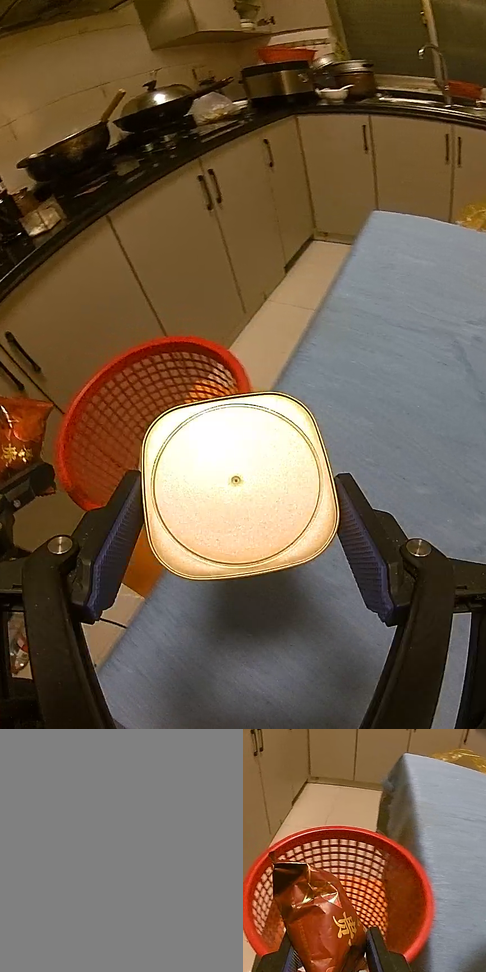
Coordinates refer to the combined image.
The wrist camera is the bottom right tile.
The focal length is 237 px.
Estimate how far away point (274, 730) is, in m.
1.02
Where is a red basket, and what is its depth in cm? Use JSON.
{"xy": [366, 887], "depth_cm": 34.2}
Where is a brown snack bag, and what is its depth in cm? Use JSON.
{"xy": [321, 928], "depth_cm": 9.7}
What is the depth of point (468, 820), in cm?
35.4
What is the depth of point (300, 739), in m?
1.41
